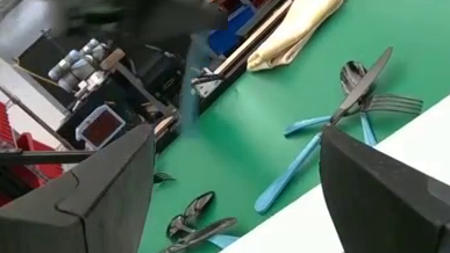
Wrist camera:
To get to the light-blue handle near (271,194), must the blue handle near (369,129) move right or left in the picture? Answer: left
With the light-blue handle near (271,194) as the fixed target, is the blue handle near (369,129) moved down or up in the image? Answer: down
